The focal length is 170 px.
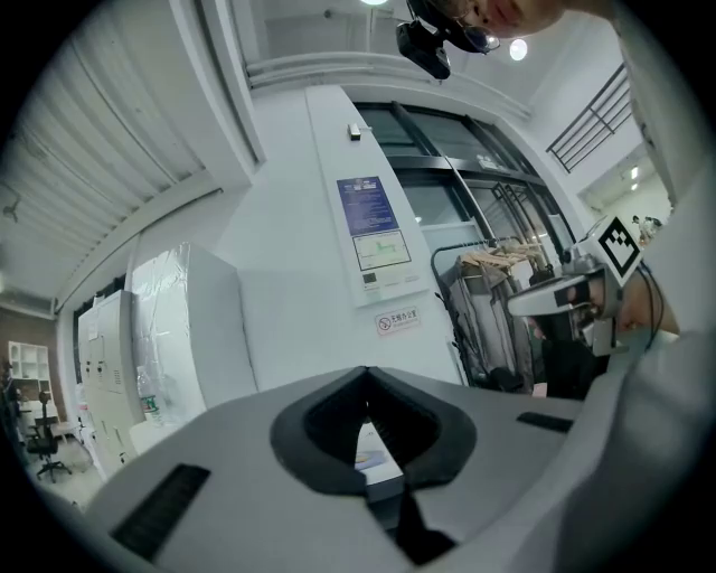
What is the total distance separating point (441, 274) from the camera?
1.054m

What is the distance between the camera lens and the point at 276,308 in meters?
0.818

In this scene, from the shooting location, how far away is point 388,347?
2.716 ft

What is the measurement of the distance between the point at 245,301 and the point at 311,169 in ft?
3.273

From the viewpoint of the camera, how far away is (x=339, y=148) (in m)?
1.113

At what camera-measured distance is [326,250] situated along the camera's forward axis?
0.918 m

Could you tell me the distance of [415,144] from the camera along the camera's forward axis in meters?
1.912

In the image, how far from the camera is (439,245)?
1.371 meters

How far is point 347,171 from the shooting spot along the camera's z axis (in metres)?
1.046

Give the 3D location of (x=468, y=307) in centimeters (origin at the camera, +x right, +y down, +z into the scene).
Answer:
(67.1, 12.9, 93.6)

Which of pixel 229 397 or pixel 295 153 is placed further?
pixel 295 153

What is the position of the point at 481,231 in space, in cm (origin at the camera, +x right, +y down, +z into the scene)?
(121.6, -55.2, 142.7)

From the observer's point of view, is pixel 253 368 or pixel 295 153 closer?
pixel 253 368

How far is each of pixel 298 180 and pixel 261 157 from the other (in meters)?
0.449

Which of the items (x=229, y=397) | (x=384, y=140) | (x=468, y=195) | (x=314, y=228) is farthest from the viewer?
(x=384, y=140)

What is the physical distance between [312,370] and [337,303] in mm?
359

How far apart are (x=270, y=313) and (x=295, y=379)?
35.9 cm

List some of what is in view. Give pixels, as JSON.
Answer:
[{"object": "plate", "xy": [371, 460]}]
